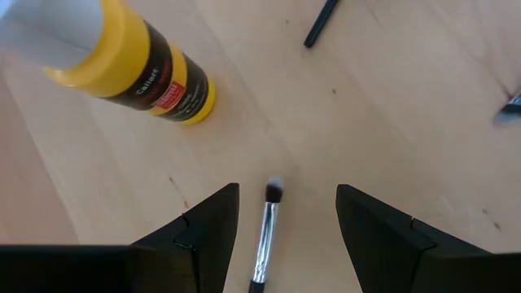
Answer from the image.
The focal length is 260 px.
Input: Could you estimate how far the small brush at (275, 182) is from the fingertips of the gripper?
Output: 1.1 in
